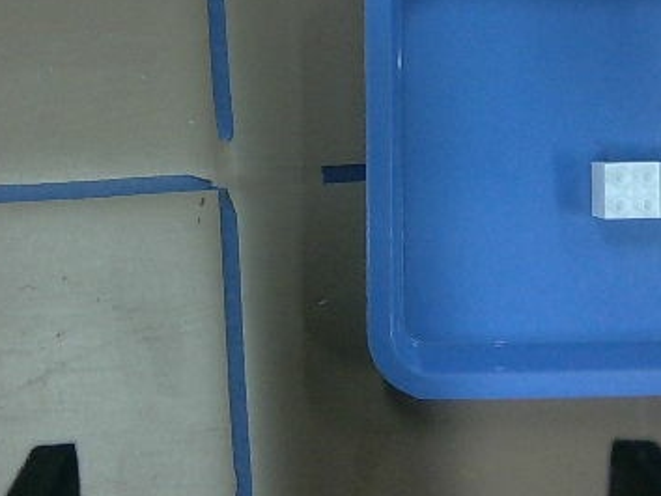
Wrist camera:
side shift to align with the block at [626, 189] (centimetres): right: 18.0
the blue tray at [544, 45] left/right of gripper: right
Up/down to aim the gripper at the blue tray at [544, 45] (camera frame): up
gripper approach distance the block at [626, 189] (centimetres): 33.3
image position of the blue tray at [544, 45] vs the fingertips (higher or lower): higher
